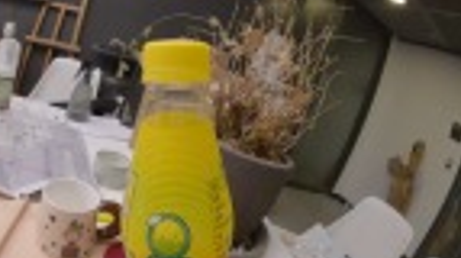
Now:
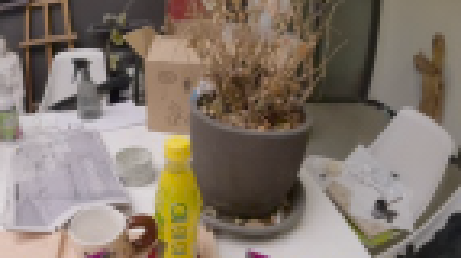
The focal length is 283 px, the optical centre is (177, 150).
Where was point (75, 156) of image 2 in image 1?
[55, 144]
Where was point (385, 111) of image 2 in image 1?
[347, 206]
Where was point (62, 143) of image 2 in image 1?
[45, 130]
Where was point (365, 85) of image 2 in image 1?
[334, 179]
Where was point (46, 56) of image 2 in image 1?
[45, 58]
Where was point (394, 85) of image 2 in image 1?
[363, 184]
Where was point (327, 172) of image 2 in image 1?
[282, 240]
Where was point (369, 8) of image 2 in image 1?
[358, 106]
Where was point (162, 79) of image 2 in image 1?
hidden
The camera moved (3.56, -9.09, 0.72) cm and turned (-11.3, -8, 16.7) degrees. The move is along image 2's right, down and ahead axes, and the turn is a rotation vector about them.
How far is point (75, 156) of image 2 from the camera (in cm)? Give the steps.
Same point in image 1: (55, 144)
Lens distortion: too large to triangulate
Depth by eye ~ 70.6 cm
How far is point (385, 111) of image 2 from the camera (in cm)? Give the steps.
Same point in image 1: (347, 206)
Lens distortion: too large to triangulate
Depth by eye ~ 318.2 cm
